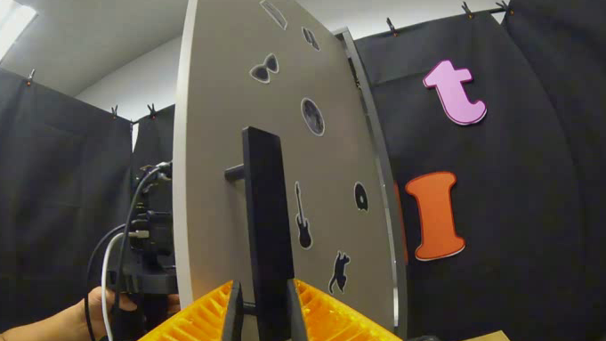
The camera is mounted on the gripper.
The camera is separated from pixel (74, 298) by 70.2 centimeters.
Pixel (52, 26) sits 125.6 centimeters from the camera.
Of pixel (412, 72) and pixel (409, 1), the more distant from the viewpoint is pixel (409, 1).
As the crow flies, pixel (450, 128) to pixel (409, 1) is 138.8 centimeters.
